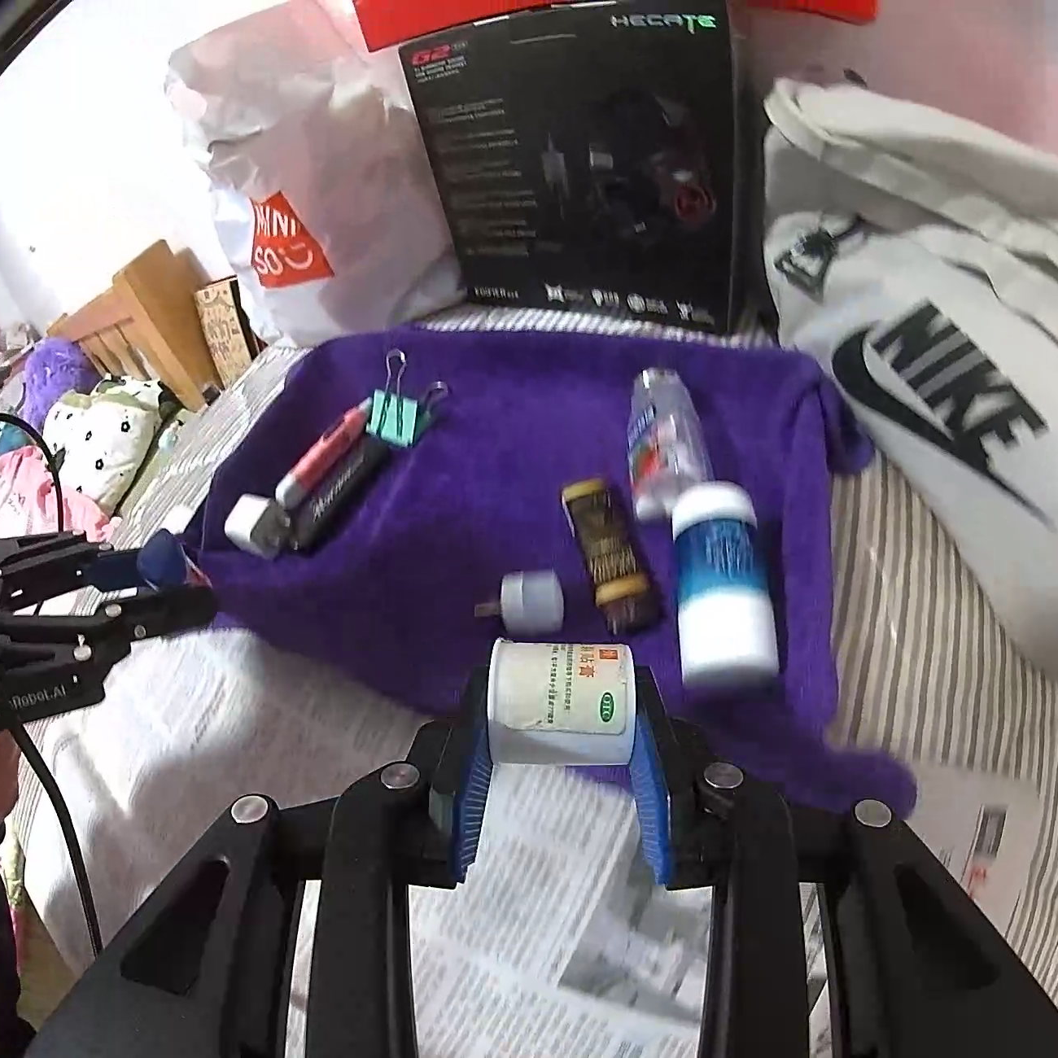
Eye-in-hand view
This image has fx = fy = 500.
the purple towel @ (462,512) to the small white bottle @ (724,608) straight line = 14.3 centimeters
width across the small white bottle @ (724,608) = 3.4 centimeters
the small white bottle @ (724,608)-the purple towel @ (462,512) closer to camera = the small white bottle
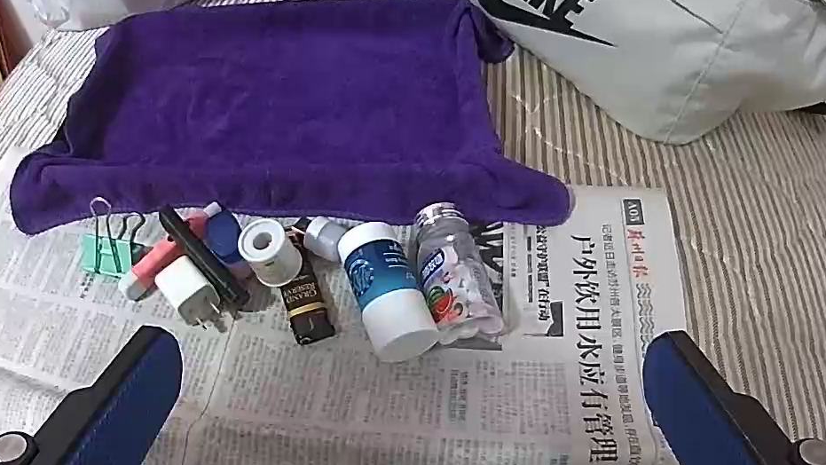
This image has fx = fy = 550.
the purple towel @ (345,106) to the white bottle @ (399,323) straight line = 20.5 centimeters
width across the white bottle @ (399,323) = 3.4 centimeters
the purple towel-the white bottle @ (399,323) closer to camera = the white bottle
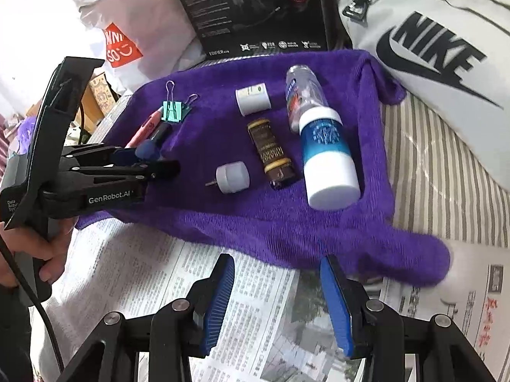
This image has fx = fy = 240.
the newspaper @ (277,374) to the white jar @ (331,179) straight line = 13.4 centimeters
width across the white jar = 3.3 centimeters
